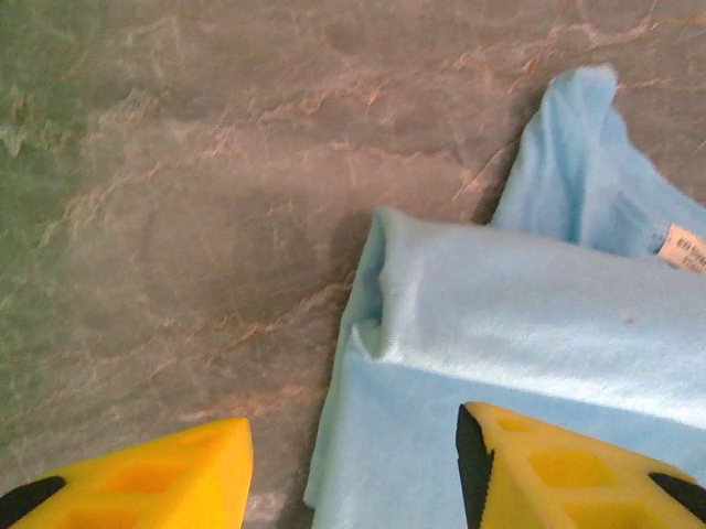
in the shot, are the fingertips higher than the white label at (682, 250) No.
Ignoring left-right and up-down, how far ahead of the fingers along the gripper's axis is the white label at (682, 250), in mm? Approx. 114 millimetres.
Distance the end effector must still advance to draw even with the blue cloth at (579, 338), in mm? About 44 millimetres, forward only.
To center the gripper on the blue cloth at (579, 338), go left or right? Hmm, right.
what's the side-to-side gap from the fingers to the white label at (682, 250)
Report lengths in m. My estimate is 0.151 metres to the right.
